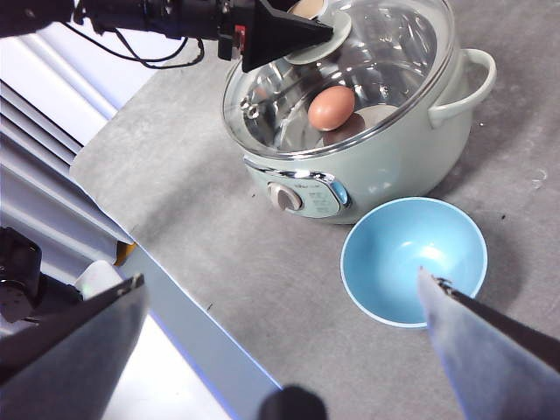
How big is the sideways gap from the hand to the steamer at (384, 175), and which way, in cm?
Right 8.8 cm
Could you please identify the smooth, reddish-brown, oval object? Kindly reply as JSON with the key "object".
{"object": "egg"}
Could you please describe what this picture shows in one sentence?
A black robot arm reaches over a pale electric cooking pot with a brown egg in it, beside a light blue bowl on a grey surface, with blurry gripper fingers at the bottom of the view.
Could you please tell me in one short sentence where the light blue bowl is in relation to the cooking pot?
The light blue bowl is next to the cooking pot, on the grey surface.
